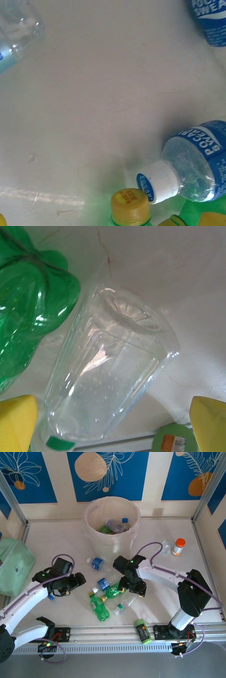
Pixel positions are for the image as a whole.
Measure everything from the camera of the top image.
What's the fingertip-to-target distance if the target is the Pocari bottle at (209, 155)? 0.119m.
